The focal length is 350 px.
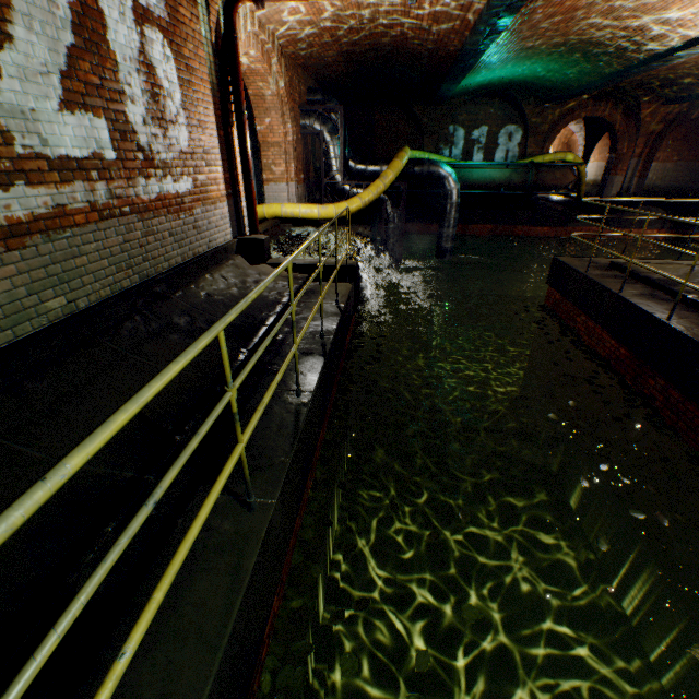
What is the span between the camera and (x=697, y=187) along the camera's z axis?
19.1 m

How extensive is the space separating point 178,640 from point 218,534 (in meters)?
0.53

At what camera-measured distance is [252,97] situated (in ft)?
28.5

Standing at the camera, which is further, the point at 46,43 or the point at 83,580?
the point at 46,43

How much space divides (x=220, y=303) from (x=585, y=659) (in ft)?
25.2

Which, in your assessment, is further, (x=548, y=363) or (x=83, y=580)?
(x=548, y=363)

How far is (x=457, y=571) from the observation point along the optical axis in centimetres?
687

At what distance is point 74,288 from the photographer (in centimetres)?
334

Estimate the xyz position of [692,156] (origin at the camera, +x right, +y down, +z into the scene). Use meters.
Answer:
(19.13, -10.74, 19.47)

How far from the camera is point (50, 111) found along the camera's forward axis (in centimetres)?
300

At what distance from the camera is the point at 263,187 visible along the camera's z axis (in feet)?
33.6

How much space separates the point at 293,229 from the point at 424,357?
7.35 meters

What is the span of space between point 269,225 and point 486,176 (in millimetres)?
10369

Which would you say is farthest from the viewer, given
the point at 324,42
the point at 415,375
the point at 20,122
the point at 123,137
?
the point at 415,375

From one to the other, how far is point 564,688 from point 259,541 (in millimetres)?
6140

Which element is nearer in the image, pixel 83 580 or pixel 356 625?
pixel 83 580

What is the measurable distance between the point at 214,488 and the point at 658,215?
706cm

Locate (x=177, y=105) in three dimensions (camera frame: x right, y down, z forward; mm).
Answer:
(-2321, -3293, 4715)

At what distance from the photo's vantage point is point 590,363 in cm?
688

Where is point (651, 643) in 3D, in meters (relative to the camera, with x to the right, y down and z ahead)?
(4.31, 4.20, 4.99)

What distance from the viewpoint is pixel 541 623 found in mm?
5875

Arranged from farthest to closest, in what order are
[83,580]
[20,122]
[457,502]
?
[457,502], [20,122], [83,580]

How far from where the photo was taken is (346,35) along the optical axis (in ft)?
28.3
